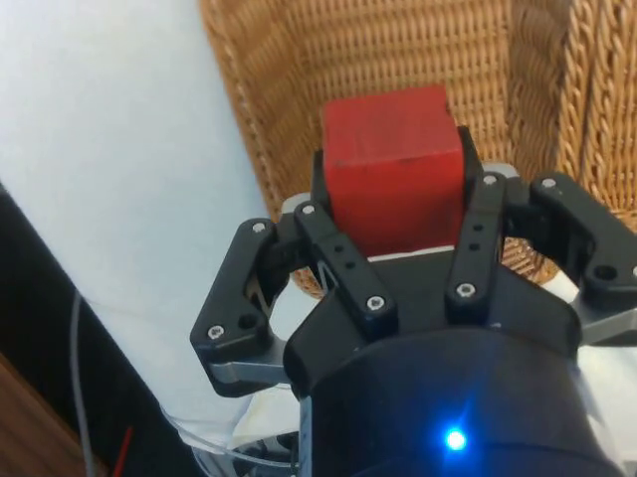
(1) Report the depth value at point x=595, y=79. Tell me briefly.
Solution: Point x=595, y=79 sits about 32 cm away.
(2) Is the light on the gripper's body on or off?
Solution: The light is on.
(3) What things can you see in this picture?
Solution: There is a black gripper, a red block, a woven basket, a white surface and some cables.
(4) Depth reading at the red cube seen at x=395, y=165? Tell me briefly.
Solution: Maybe 18 cm.
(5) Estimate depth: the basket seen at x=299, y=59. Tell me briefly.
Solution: It's 39 cm away.
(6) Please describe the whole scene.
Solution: A wrist camera looks down past a black gripper toward a tan wicker basket on a white surface. The gripper has a red block between its fingers, and a blue light glows on its body. Cables and a dark area can be seen toward the lower left.
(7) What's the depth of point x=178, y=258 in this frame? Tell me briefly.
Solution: It's about 55 cm away.
